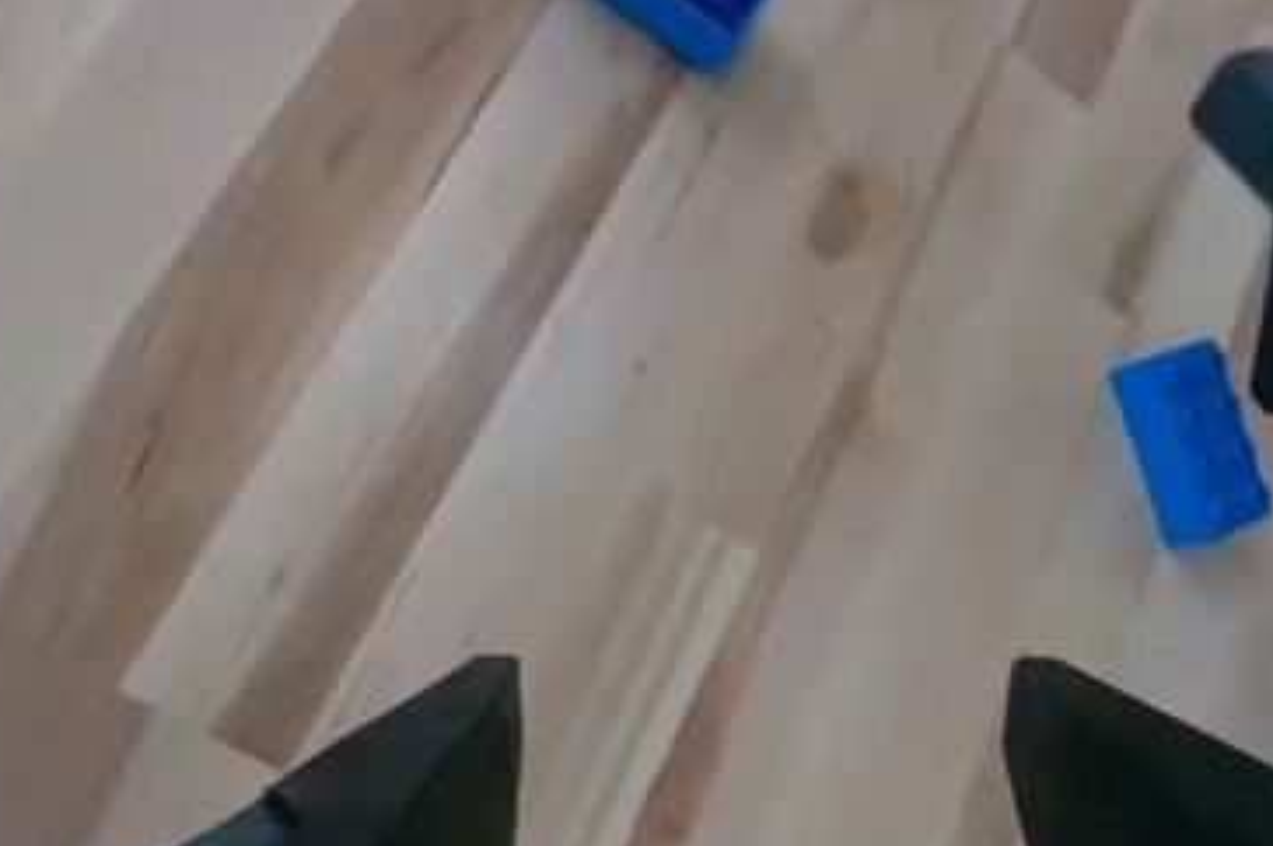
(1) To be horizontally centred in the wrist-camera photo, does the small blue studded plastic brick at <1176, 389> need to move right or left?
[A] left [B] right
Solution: [A] left
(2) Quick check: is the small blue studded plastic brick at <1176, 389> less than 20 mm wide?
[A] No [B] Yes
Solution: [A] No
